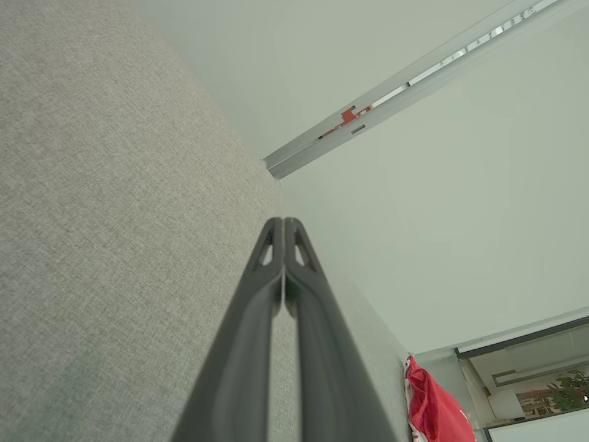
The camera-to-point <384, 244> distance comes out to 935 millimetres.
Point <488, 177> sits 789 millimetres from the camera.
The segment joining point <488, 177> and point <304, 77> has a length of 531 millimetres.
